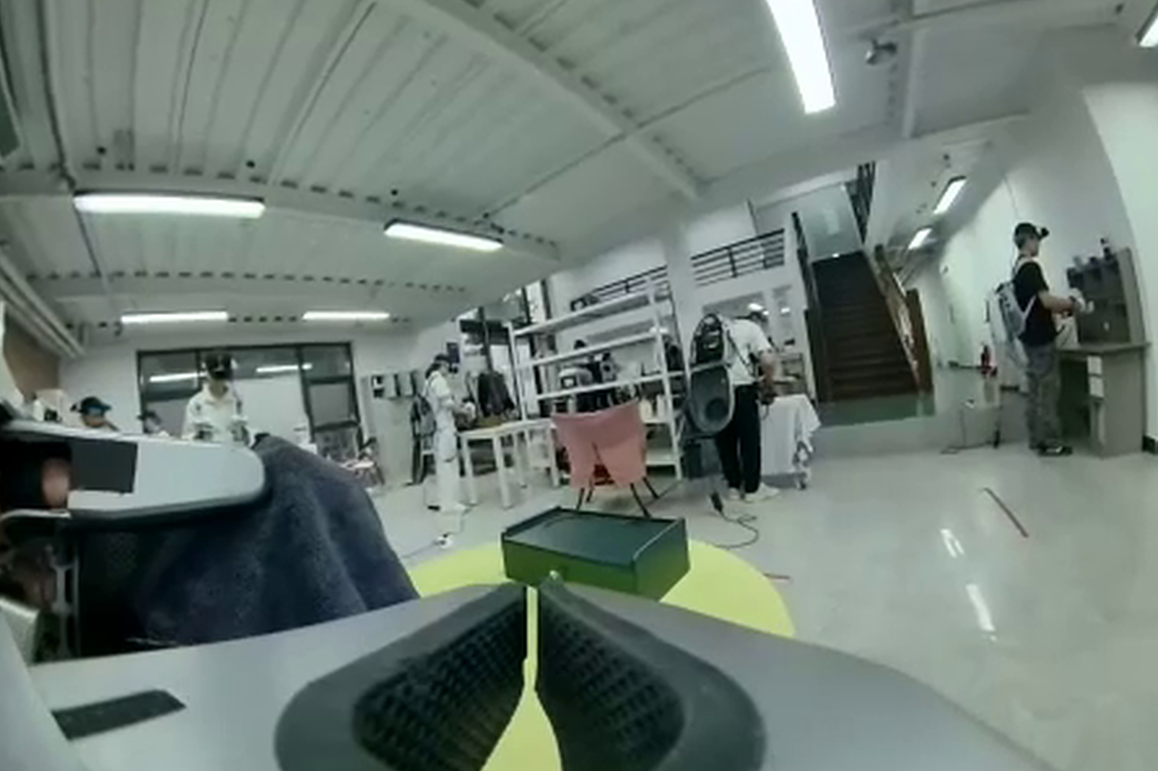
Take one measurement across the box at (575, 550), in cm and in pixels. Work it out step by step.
True size ≈ 27.5 cm
Opposite edges: (501, 544), (687, 561)
Size in pixels = √((687 - 501)² + (561 - 544)²) = 187 px
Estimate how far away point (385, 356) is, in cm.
531.2
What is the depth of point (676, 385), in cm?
397.0
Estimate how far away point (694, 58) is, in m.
1.925
